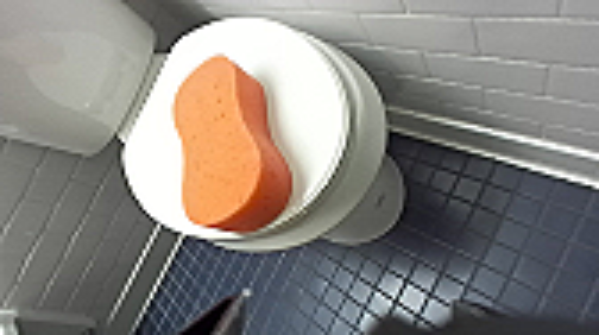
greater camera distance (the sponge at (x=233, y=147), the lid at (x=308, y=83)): lid
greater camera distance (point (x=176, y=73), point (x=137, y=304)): point (x=137, y=304)
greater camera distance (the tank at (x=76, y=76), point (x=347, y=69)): tank at (x=76, y=76)
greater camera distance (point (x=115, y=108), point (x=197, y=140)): point (x=115, y=108)
